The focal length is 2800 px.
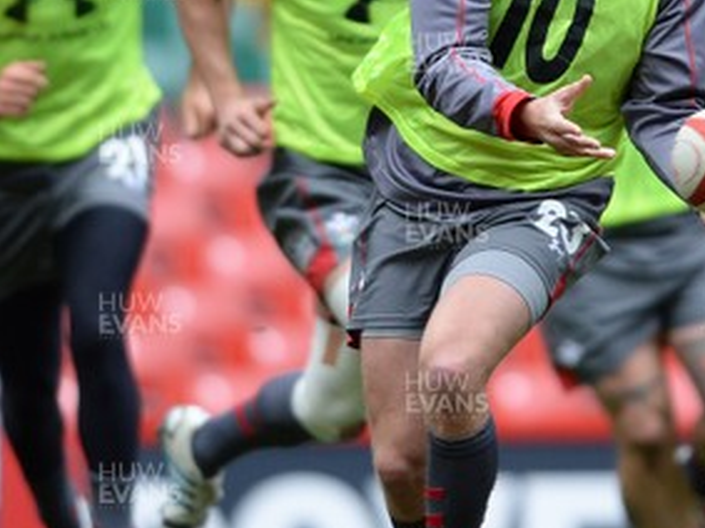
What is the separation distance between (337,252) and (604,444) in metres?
4.77

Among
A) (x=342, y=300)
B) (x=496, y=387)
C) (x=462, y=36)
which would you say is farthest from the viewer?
(x=496, y=387)

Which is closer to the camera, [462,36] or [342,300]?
[462,36]

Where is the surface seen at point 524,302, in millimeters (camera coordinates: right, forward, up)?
(380, 6188, -85)

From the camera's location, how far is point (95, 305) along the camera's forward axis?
7773 mm

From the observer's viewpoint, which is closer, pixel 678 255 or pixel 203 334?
pixel 678 255

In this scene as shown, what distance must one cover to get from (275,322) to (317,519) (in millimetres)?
1495

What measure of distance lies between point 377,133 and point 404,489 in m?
0.87

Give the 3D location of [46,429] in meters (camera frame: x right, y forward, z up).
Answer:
(-0.93, 8.57, -0.50)

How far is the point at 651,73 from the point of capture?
6.50m

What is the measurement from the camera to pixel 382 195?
21.8 ft

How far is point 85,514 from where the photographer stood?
29.0 ft

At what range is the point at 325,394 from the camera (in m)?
8.15

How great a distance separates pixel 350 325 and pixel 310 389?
1.59 m

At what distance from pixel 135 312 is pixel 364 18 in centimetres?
543

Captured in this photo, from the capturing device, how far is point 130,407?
7.93 m

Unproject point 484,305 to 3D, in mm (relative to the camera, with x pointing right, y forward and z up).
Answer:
(289, 6129, -90)

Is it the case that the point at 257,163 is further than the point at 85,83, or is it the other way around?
the point at 257,163

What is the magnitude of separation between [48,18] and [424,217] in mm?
2094

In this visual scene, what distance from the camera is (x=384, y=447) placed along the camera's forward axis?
6660mm

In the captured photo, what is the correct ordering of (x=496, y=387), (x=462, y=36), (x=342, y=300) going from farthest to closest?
(x=496, y=387)
(x=342, y=300)
(x=462, y=36)

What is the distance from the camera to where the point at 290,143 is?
320 inches

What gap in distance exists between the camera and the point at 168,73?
14.9 metres
